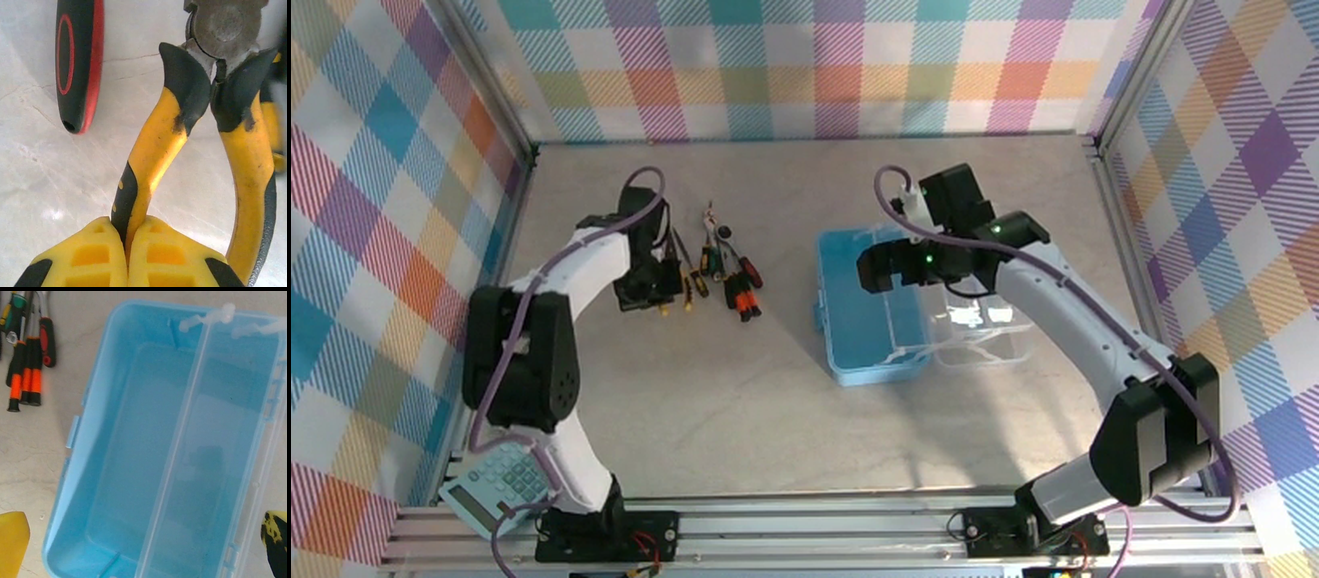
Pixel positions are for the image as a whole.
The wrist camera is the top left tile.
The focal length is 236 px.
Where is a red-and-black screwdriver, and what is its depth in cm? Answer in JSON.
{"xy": [78, 59], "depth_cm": 9.3}
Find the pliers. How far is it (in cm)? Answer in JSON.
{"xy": [174, 119], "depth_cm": 6.7}
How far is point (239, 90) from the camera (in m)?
0.066
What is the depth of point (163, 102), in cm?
6.9
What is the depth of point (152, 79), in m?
0.115
